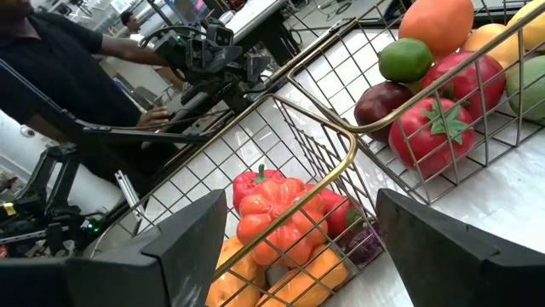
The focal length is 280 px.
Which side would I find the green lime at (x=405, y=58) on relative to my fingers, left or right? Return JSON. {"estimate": "right"}
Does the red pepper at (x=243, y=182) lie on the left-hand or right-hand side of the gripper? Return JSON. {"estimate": "left"}
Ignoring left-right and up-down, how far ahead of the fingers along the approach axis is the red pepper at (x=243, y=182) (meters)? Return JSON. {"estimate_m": 0.199}
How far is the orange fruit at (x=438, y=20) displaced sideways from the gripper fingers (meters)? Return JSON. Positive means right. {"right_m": 0.159}
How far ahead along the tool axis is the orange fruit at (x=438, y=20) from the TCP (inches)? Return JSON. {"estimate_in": 8.7}
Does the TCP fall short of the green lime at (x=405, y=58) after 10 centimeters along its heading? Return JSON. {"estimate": true}
